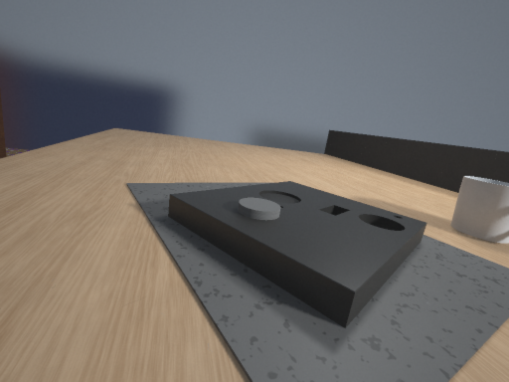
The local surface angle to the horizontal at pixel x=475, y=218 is 86°.
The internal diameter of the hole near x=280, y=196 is 5 cm.
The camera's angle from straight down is 76°.
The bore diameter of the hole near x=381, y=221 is 5 cm.
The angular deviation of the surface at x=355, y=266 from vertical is 90°.
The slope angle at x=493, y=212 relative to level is 86°.
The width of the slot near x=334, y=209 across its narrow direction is 2 cm.
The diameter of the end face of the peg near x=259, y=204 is 4 cm.
